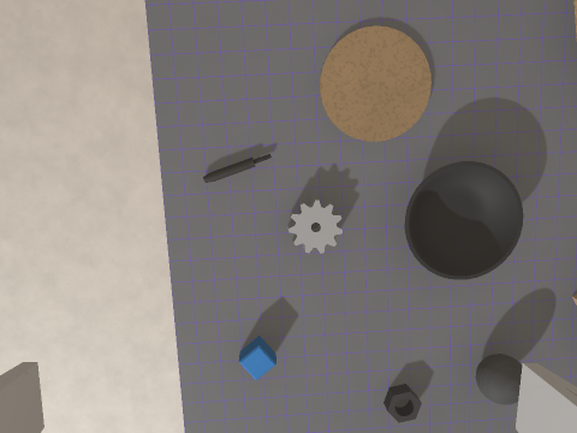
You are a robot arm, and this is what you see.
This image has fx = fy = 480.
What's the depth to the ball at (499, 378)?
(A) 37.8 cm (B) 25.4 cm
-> A
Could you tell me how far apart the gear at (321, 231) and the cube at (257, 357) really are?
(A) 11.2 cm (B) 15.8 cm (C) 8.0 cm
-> A
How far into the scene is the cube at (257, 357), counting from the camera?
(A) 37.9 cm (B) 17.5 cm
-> A
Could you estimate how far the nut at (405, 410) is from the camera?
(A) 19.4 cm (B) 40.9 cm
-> B
